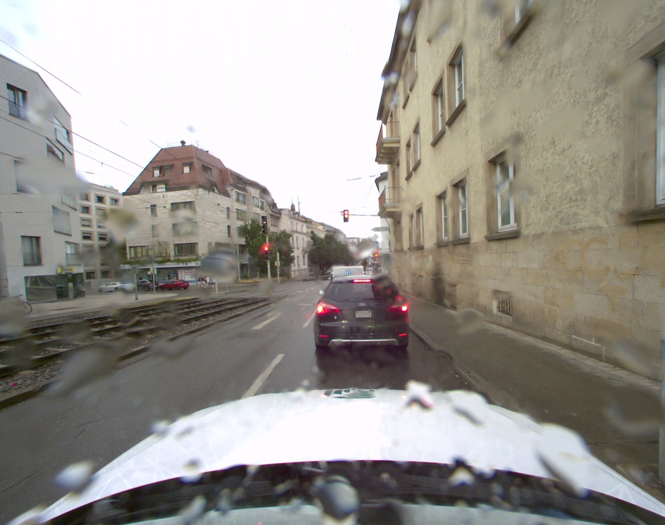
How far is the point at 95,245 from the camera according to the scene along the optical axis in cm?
6995

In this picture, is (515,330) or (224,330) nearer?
(515,330)

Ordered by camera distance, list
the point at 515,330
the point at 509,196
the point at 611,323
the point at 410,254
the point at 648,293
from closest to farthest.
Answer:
the point at 648,293, the point at 611,323, the point at 515,330, the point at 509,196, the point at 410,254

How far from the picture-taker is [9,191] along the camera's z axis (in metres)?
24.7

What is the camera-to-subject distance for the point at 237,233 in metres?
52.0

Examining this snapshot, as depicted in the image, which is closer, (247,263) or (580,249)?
(580,249)

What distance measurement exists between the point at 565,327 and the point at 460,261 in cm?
463

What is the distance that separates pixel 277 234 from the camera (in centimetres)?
6578

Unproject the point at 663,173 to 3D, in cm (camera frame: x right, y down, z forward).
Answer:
(384, -102, 347)

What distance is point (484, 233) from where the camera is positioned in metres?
7.68

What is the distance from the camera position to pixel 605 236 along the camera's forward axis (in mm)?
4013

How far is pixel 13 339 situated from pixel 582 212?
13.3 metres

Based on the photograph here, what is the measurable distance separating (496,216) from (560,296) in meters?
2.96

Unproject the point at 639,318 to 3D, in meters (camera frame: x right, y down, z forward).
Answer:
(3.69, 0.66, 3.55)

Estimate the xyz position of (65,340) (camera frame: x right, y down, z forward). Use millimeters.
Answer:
(-6950, 2035, 8348)

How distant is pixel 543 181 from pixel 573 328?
2485 mm

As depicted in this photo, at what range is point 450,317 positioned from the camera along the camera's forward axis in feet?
28.7

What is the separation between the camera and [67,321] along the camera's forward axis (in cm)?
1301

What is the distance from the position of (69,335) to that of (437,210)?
1296cm

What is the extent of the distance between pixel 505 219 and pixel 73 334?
13005 millimetres

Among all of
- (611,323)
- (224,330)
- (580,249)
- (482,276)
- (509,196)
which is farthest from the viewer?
(224,330)

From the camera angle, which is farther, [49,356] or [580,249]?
[49,356]

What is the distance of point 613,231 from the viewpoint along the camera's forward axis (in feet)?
12.7
